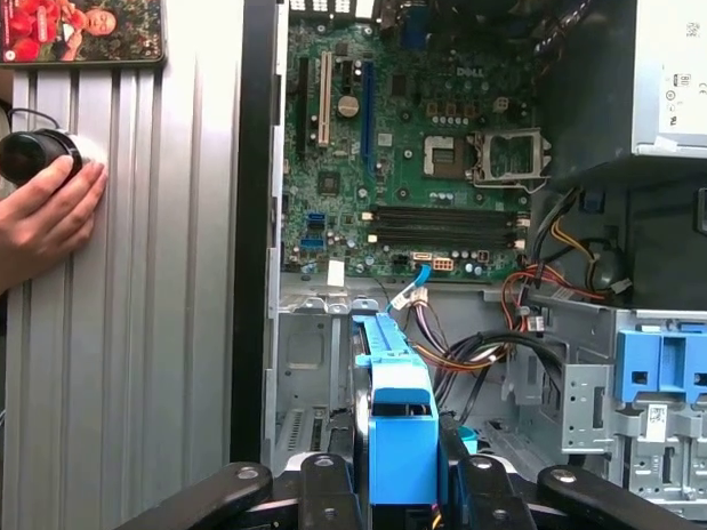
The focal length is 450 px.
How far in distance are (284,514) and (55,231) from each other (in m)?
0.404

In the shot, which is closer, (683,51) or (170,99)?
(683,51)

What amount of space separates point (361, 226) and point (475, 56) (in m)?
0.200

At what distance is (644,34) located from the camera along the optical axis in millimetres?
301

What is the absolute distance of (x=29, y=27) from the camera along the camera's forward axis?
0.430 metres

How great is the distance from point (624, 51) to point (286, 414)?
412 mm

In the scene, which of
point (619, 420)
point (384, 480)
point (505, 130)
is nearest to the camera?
point (384, 480)

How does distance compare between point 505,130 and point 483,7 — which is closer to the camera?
point 483,7

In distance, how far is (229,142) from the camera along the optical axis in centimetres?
44.6

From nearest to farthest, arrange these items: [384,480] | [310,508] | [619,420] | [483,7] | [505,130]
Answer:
[310,508] → [384,480] → [619,420] → [483,7] → [505,130]

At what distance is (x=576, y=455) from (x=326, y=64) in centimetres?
39.0

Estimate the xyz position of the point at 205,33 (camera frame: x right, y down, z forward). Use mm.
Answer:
(-146, -228, 443)

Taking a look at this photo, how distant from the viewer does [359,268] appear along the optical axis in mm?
434

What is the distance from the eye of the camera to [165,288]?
0.447 m

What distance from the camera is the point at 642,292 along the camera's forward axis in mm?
428

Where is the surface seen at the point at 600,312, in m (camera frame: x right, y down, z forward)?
(0.176, 0.034, 0.318)

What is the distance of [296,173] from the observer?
1.422 ft

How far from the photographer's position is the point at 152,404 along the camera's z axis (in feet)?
1.469

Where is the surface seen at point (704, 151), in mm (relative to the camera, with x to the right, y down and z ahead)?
(239, -78, 303)

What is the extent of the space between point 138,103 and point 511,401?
1.563 feet

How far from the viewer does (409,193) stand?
1.439 feet

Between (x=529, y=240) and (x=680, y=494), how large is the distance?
237 mm

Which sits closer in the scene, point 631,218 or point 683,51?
point 683,51
